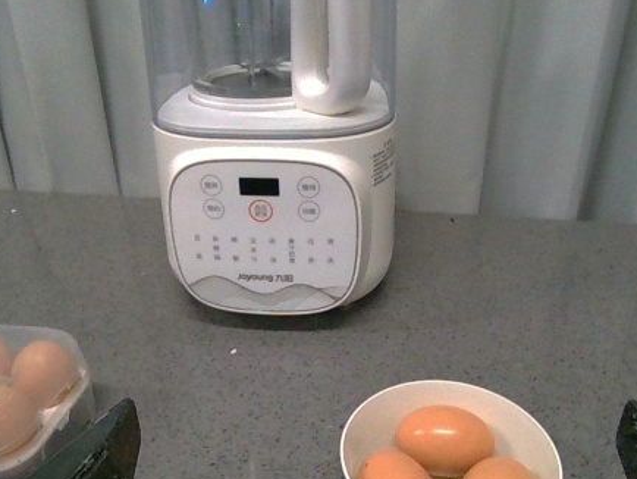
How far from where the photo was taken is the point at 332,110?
43.7 cm

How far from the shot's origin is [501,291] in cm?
55.2

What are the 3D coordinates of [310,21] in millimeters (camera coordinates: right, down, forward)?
(-6, -150, 417)

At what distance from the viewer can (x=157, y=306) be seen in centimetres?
53.4

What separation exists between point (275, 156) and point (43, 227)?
0.41 m

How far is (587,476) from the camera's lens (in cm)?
35.1

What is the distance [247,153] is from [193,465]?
21.6cm

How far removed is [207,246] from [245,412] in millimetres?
132

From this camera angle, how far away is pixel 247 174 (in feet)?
1.41

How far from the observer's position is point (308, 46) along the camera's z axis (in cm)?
42.7

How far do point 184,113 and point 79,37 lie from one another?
1.014 feet

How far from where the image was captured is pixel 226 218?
446 millimetres

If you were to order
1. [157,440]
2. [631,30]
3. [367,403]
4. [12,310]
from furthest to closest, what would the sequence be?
[631,30], [12,310], [157,440], [367,403]

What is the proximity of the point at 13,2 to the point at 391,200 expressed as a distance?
481 mm

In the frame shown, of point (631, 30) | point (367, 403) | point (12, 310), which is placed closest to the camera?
point (367, 403)

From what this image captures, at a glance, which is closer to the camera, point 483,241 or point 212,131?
point 212,131

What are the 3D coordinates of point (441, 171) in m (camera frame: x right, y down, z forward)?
(0.146, -0.081, 0.707)

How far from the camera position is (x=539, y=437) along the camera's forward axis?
1.051ft

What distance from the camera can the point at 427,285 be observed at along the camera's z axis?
565mm

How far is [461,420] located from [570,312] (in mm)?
234

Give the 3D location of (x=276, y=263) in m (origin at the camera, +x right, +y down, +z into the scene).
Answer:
(-0.033, 0.019, 0.459)

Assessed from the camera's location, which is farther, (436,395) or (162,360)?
(162,360)

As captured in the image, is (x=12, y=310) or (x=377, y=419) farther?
(x=12, y=310)
